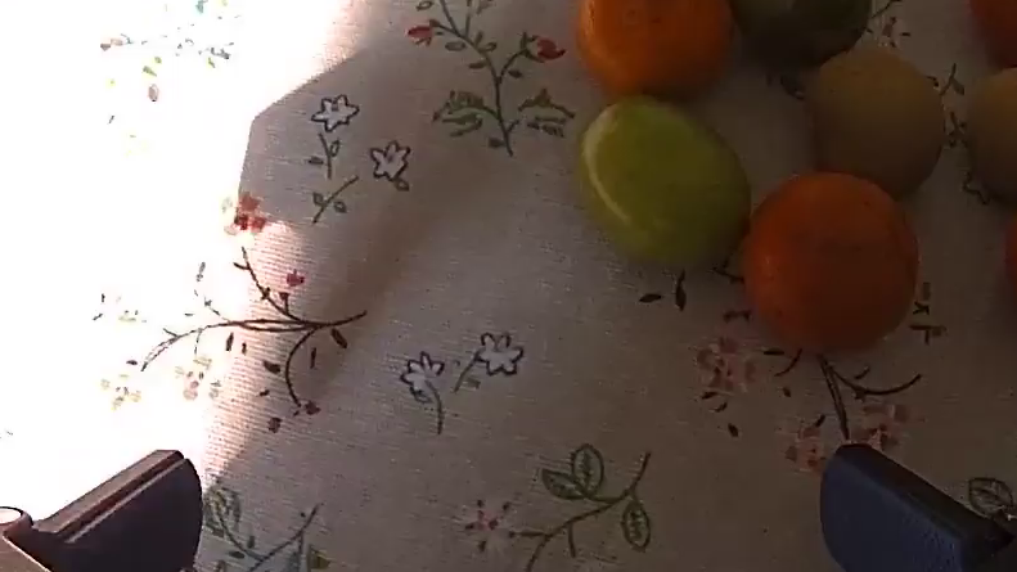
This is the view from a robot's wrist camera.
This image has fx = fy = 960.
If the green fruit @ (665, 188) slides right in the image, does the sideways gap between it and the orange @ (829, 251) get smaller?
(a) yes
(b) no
(a)
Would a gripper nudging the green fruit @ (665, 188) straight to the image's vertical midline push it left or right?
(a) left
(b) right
(a)
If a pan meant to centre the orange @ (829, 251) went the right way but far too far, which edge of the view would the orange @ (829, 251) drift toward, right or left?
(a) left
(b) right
(a)
